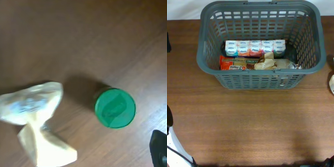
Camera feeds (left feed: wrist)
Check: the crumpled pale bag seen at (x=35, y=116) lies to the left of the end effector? yes
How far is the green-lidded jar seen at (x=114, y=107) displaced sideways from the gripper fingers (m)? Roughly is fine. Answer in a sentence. Taken left-right from the claw, the green-lidded jar seen at (x=114, y=107) is located 0.07 m right.
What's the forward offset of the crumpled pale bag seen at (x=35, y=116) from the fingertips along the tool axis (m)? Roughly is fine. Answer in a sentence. The approach depth from the fingertips to the crumpled pale bag seen at (x=35, y=116) is about 0.14 m.
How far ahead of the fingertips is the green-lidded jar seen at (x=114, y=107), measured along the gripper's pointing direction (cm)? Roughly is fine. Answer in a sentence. The gripper's remaining advance to be level with the green-lidded jar seen at (x=114, y=107) is 13 cm.
